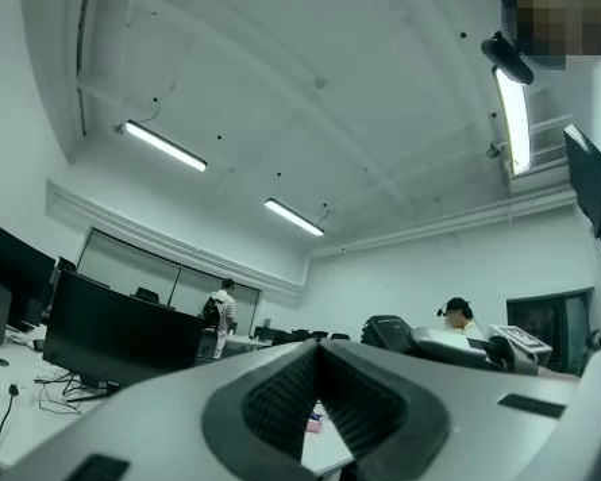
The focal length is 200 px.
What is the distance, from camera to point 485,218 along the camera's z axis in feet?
6.87

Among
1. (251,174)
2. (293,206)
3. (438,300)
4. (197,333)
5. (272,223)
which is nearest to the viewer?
(197,333)

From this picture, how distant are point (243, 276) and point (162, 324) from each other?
3.15m

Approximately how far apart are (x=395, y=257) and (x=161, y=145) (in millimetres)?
3785

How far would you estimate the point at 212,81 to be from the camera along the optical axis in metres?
1.86

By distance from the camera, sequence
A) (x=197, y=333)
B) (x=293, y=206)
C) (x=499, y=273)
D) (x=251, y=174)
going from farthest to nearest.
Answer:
(x=293, y=206)
(x=251, y=174)
(x=499, y=273)
(x=197, y=333)

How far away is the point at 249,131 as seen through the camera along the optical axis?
2462 millimetres

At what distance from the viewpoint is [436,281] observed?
2.58 meters

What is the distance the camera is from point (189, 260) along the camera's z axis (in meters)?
3.31

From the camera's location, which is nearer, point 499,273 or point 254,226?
point 499,273

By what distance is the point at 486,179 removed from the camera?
219.9cm

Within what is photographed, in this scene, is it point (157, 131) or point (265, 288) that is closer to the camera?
point (157, 131)

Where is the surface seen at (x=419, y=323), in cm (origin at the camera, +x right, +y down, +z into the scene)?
(169.8, 121.1, 254.7)

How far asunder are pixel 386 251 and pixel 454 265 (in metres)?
1.18

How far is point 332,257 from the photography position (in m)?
4.37

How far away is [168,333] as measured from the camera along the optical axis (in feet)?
2.25

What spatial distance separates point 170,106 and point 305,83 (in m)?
1.81

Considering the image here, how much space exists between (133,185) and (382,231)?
14.784 ft

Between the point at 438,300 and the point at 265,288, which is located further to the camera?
the point at 265,288

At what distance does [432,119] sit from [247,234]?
3.62 metres

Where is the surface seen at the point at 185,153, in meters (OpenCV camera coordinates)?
(-1.396, -1.045, 2.194)

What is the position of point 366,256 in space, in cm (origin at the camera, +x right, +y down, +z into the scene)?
(124.6, 29.7, 371.3)

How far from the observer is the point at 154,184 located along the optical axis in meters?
3.17
